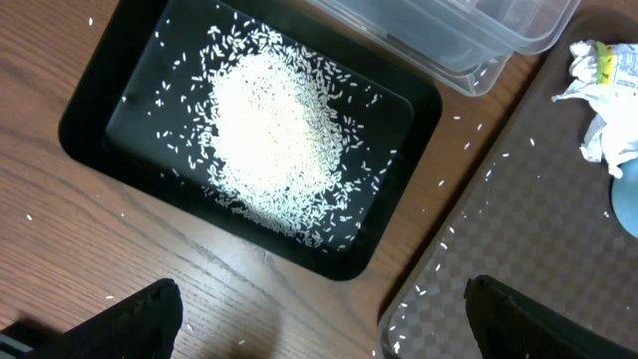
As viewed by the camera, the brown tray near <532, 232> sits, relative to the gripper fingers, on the right.
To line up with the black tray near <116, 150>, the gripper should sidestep left.
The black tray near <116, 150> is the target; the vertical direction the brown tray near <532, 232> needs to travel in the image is up.
